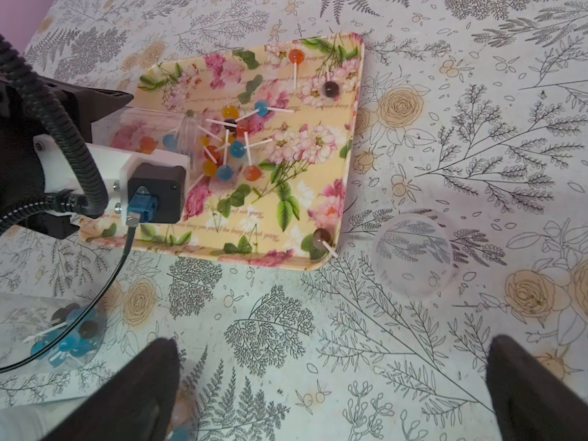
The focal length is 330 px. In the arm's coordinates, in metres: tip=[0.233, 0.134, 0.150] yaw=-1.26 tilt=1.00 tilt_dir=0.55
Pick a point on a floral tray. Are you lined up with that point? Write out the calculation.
Floral tray: at (252, 222)
Spot straight below the gripper: (406, 361)
Gap right in the image ≈ -0.125 m
Gap up in the image ≈ 0.099 m
Image right, in the arm's axes = (cos(yaw), sin(yaw)) = (cos(-1.26), sin(-1.26)) = (0.306, -0.952)
Image up, in the arm's axes = (-sin(yaw), cos(yaw)) = (0.952, 0.306)
Move = gap right · image right + gap up · image up = -0.125 · (0.306, -0.952) + 0.099 · (0.952, 0.306) = (0.056, 0.149) m
New position = tip + move = (0.233, 0.134) + (0.056, 0.149) = (0.289, 0.283) m
Distance to move = √(0.056² + 0.149²) = 0.159 m
Lined up (within 0.02 m)? 0.159 ≥ 0.02, so no
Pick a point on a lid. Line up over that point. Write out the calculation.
Lid: at (412, 257)
Spot straight below the gripper: (406, 361)
Gap right in the image ≈ 0.010 m
Gap up in the image ≈ 0.062 m
Image right, in the arm's axes = (cos(yaw), sin(yaw)) = (cos(-1.26), sin(-1.26)) = (0.306, -0.952)
Image up, in the arm's axes = (-sin(yaw), cos(yaw)) = (0.952, 0.306)
Move = gap right · image right + gap up · image up = 0.010 · (0.306, -0.952) + 0.062 · (0.952, 0.306) = (0.062, 0.009) m
New position = tip + move = (0.233, 0.134) + (0.062, 0.009) = (0.295, 0.143) m
Distance to move = √(0.062² + 0.009²) = 0.063 m
Lined up before moving (within 0.02 m)? 0.063 ≥ 0.02, so no
